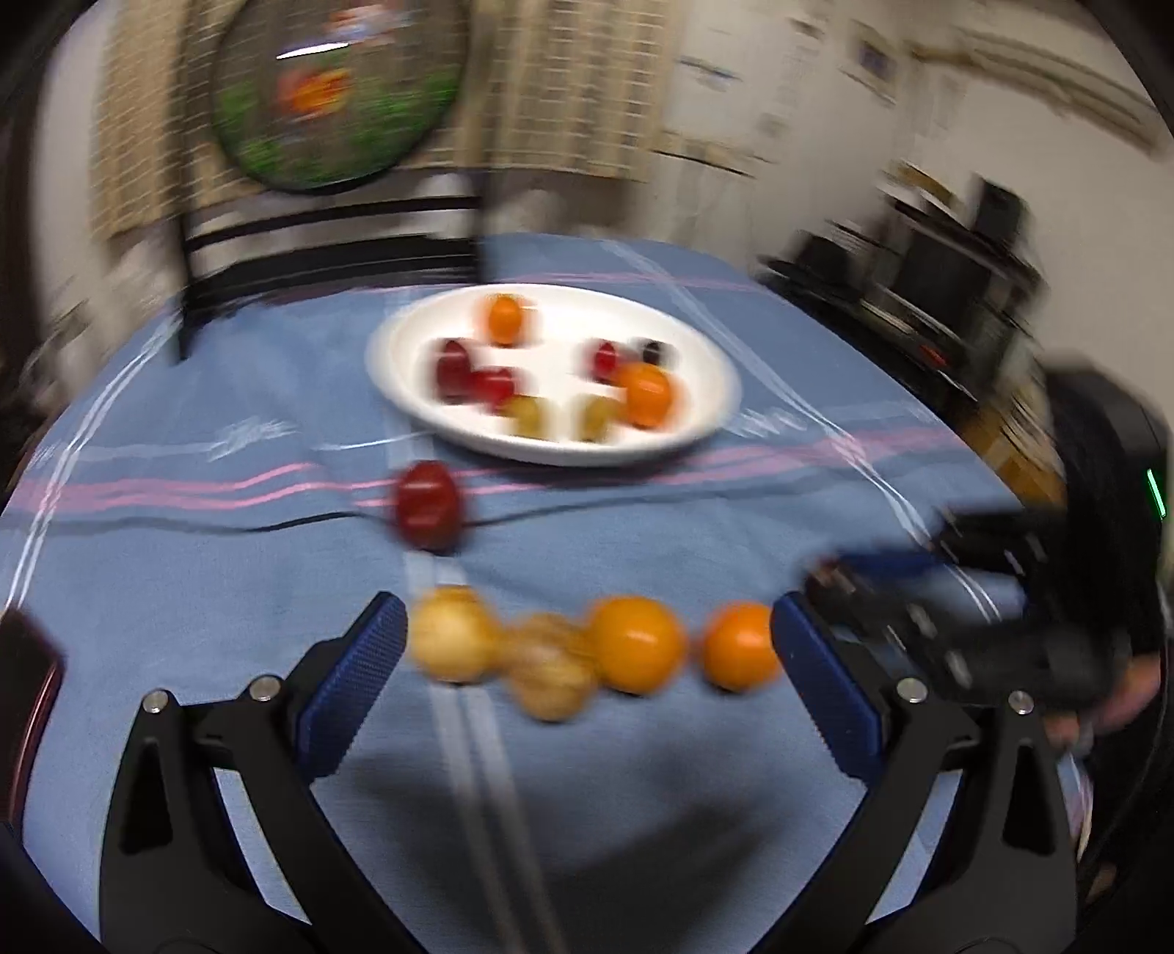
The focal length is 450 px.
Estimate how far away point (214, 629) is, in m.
0.142
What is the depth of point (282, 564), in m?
0.178
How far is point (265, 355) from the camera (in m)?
0.310
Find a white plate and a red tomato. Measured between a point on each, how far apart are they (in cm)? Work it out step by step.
White plate: at (569, 319), depth ≈ 40.0 cm
Red tomato: at (430, 511), depth ≈ 18.8 cm
Offset in the image plane ≈ 16.3 cm
Depth offset = 40.0 - 18.8 = 21.2 cm
Total distance = sqrt(offset in the image plane^2 + depth offset^2) = sqrt(16.3^2 + 21.2^2) = 26.7 cm
